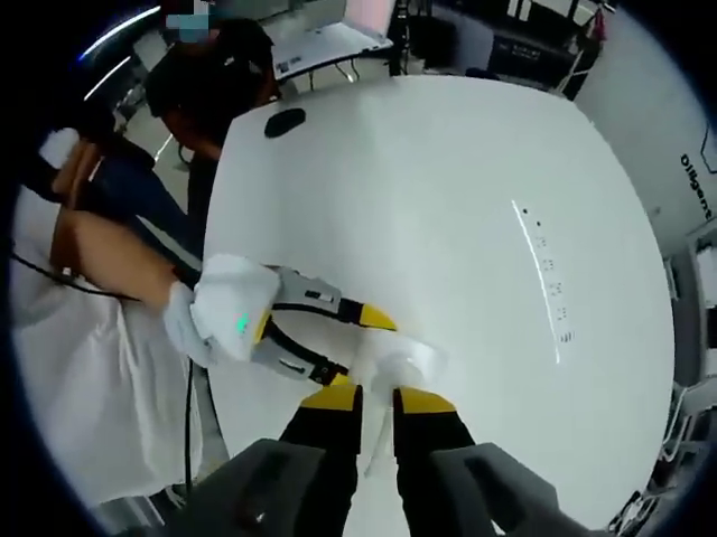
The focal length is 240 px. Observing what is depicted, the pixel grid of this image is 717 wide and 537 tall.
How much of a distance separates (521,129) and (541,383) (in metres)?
0.554

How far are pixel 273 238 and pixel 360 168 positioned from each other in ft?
0.623

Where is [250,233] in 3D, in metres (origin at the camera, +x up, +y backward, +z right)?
(0.077, -0.364, -0.203)

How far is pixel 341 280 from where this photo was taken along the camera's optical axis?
33.4 centimetres

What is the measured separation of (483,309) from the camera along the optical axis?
0.312m

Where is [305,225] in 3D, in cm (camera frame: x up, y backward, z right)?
(8.3, -36.0, -10.2)

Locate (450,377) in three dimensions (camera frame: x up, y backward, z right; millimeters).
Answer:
(-136, -291, 111)

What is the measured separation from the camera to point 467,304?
315 mm

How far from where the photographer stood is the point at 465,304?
0.315m

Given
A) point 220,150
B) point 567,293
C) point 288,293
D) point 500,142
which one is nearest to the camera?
point 288,293

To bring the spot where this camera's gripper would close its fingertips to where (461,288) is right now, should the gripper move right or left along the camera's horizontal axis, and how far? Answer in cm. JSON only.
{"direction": "right", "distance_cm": 11.9}

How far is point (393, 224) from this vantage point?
351 mm

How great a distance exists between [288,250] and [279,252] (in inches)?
0.61

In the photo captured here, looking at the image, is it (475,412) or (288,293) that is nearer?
(288,293)

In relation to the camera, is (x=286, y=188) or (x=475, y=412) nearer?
(x=475, y=412)

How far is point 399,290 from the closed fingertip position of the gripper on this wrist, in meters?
0.204

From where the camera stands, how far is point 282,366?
0.194m

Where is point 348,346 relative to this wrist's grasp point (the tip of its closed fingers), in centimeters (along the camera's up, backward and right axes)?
(-3.6, -18.1, -3.9)

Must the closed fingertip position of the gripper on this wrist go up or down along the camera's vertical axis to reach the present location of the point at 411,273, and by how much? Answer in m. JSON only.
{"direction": "up", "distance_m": 0.062}

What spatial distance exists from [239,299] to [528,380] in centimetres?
38.3

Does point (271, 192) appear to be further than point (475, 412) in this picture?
Yes

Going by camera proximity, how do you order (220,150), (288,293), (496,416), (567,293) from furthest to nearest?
(220,150), (567,293), (496,416), (288,293)

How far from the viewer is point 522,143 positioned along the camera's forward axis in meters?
0.392

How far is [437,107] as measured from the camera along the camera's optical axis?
1.391ft

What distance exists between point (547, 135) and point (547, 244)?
0.352 meters

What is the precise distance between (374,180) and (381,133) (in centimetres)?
12.6

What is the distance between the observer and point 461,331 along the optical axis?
0.306 meters
